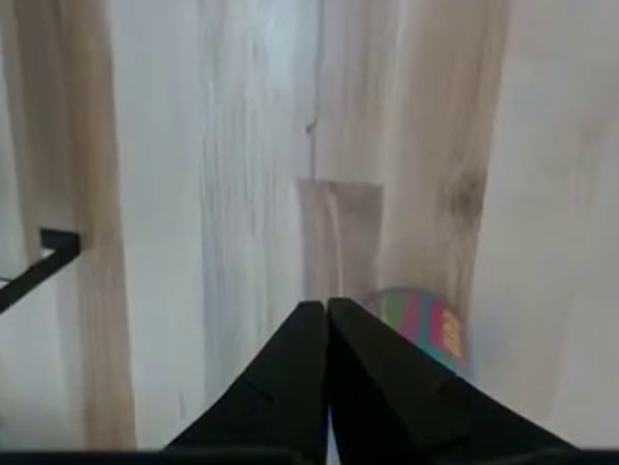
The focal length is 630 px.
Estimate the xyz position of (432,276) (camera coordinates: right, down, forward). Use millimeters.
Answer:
(56, 20, 295)

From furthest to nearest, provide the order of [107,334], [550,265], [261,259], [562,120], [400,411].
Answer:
1. [107,334]
2. [261,259]
3. [550,265]
4. [562,120]
5. [400,411]

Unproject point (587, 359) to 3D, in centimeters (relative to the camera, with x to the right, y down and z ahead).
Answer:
(12.6, 5.8, 29.5)

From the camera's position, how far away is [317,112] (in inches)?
10.99

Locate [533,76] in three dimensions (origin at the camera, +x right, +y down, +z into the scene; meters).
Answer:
(0.090, -0.064, 0.259)

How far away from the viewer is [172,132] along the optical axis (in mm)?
294

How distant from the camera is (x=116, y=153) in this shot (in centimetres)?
30.3

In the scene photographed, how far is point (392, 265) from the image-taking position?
29.7 cm

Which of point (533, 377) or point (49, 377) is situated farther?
point (49, 377)

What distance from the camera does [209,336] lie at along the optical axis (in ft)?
1.080

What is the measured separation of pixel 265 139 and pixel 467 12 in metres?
0.101

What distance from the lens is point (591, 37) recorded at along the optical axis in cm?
25.0

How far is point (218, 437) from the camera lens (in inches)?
2.38

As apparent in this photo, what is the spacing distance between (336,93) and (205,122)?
63 millimetres

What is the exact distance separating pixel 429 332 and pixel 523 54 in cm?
11.9

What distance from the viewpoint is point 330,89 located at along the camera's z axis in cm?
27.5

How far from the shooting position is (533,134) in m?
0.266

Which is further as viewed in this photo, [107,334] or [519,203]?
[107,334]

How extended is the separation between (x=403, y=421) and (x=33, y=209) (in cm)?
25.7

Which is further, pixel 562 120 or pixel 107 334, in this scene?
pixel 107 334

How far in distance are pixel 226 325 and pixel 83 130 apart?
0.123m

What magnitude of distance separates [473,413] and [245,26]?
23.7 centimetres

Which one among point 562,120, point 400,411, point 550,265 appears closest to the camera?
point 400,411
